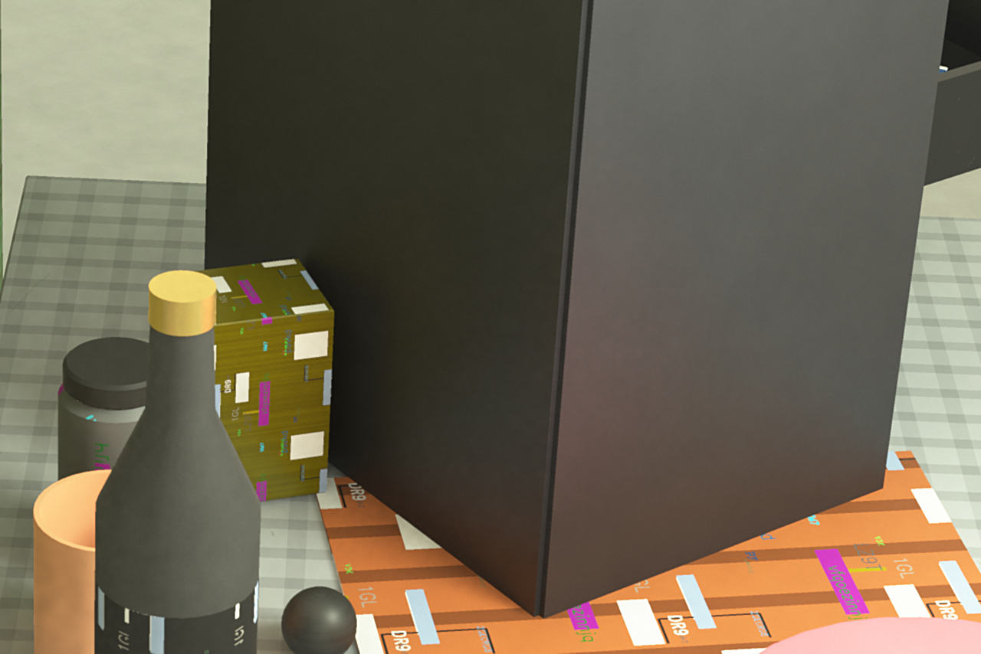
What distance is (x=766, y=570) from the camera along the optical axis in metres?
1.910

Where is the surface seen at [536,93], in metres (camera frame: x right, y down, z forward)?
(0.023, -0.117, 1.732)

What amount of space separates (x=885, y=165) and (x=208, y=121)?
39.6 cm

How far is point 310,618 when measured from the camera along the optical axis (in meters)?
1.787

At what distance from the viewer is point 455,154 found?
180.2cm

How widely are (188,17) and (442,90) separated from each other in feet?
7.902

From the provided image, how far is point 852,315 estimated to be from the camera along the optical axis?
191.0cm

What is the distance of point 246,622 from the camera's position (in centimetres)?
159.5

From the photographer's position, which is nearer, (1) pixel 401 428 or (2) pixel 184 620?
(2) pixel 184 620

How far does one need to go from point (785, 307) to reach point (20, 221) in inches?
23.15

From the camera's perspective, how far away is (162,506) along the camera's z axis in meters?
1.551

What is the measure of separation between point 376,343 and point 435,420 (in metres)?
0.060

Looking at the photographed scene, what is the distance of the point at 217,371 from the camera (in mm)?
1889

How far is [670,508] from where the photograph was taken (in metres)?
1.882

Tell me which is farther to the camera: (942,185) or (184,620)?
(942,185)

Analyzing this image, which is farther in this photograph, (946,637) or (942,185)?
(942,185)

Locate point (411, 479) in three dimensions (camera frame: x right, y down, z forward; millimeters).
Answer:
(-44, 84, 1917)
